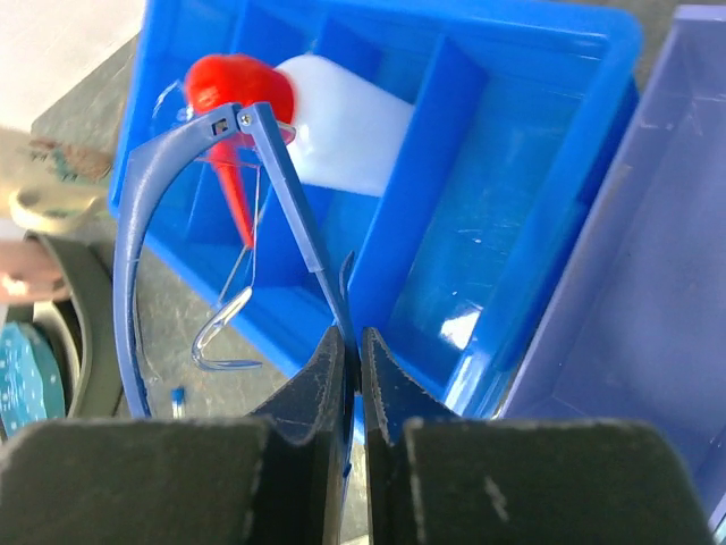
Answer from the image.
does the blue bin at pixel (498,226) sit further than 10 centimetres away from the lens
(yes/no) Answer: Yes.
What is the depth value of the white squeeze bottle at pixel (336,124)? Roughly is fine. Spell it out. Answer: Twenty centimetres.
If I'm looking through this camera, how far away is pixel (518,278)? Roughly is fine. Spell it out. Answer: Seventeen centimetres.
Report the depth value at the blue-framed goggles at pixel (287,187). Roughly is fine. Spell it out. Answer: Eleven centimetres.
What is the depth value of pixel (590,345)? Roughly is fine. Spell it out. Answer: Twenty-two centimetres.
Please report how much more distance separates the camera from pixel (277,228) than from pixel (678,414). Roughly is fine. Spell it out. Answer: Ten centimetres.
